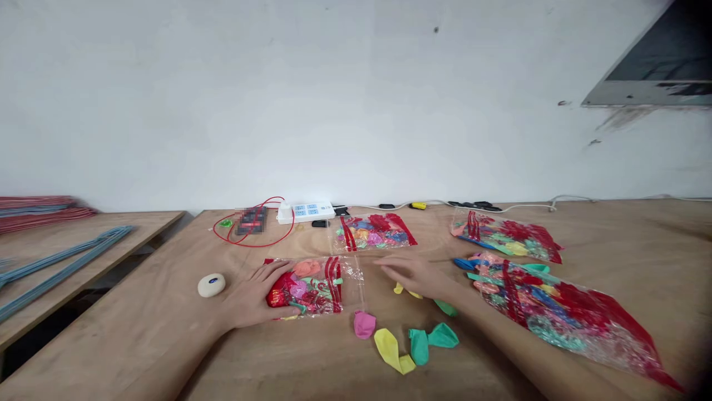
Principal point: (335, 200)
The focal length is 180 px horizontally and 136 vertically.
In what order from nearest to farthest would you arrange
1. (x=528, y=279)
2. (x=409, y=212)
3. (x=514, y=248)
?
(x=528, y=279) < (x=514, y=248) < (x=409, y=212)

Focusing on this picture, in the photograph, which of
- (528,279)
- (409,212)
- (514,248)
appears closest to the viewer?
(528,279)

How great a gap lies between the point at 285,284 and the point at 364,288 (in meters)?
0.167

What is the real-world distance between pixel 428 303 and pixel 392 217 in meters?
0.285

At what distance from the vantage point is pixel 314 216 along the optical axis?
58.7 centimetres

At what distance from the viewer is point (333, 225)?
55.4 centimetres

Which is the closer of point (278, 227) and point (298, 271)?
point (298, 271)

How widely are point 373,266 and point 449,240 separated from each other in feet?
0.885

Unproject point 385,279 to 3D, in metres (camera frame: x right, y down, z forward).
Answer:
(0.111, 0.233, 0.392)

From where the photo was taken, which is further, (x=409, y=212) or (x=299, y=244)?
(x=409, y=212)

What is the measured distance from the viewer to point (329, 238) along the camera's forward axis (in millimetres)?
502

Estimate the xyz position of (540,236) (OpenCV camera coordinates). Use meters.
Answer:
(0.559, 0.131, 0.483)

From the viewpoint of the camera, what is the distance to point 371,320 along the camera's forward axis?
320 millimetres

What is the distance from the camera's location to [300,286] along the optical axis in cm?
35.1

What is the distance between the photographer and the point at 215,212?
26.02 inches

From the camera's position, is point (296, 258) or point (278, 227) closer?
point (296, 258)

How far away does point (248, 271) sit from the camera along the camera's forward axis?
0.422 m

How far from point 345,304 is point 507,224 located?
0.546m

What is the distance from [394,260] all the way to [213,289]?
38.3cm

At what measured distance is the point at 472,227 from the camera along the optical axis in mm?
507

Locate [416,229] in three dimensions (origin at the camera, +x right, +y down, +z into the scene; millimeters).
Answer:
(254, 125, 557)

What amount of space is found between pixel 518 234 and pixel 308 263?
22.77 inches

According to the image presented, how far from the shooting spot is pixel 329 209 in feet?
2.027
